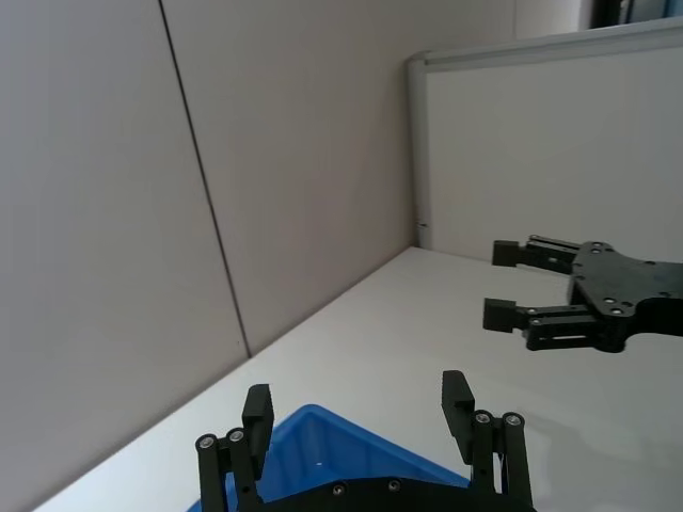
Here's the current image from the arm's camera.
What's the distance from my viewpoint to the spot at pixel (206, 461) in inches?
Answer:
5.9 in.
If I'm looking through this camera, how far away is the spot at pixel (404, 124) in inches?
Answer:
30.5 in.
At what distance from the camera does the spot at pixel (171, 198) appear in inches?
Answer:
17.9 in.
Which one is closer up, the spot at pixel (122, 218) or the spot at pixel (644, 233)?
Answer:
The spot at pixel (122, 218).
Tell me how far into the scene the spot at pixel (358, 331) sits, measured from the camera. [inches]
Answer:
23.9 in.
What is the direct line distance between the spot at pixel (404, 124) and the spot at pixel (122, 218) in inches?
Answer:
20.9 in.
